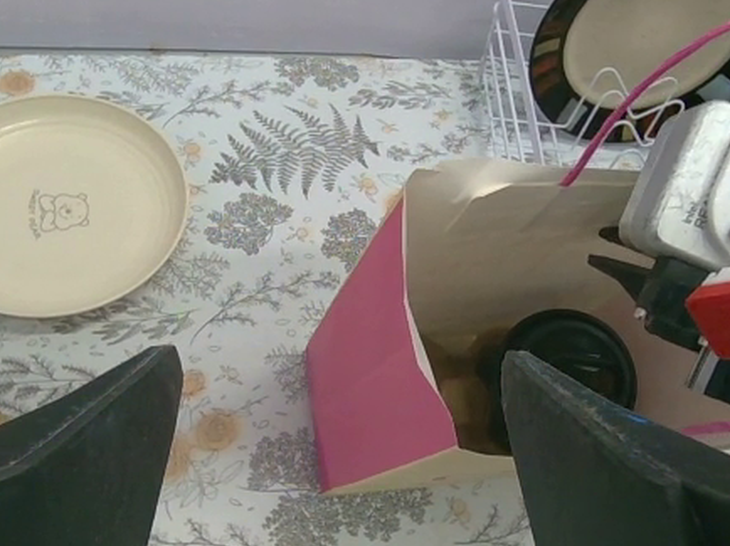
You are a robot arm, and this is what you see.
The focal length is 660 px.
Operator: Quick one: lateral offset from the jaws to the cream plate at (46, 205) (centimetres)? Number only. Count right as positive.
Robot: -23.2
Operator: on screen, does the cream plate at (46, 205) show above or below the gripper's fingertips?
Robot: above
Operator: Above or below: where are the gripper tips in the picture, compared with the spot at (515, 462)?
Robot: above
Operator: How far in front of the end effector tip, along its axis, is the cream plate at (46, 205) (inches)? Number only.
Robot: 11.4
